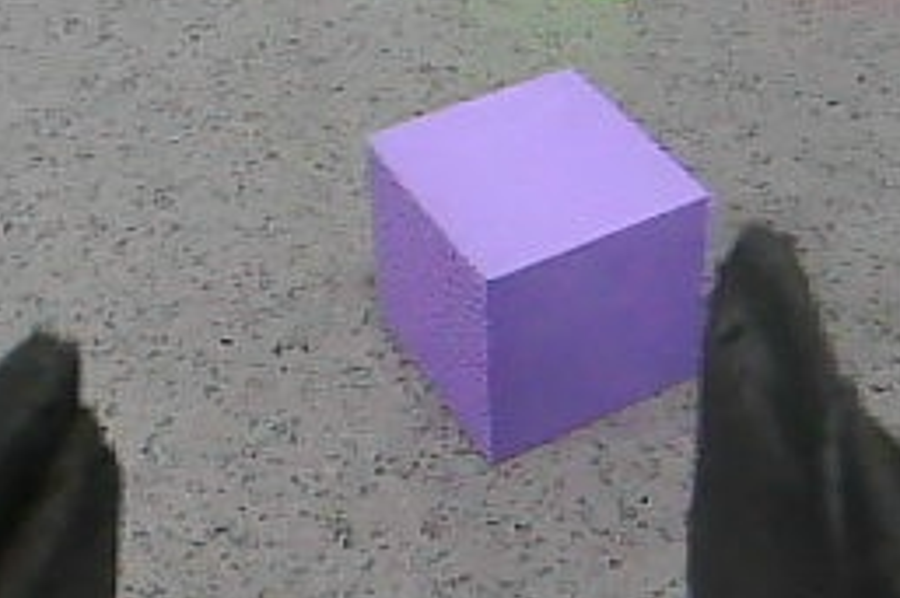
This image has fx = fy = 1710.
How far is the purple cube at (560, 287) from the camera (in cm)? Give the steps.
True size ≈ 8.1 cm
Endpoints: (480, 100), (613, 409)
Size in pixels = √((613 - 480)² + (409 - 100)²) = 336 px
Depth = focal length · true size / size in pixels = 1710 · 8.1 / 336 = 41.2 cm
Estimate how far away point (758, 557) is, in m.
0.109
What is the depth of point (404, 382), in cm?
43.1
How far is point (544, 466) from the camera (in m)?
0.407
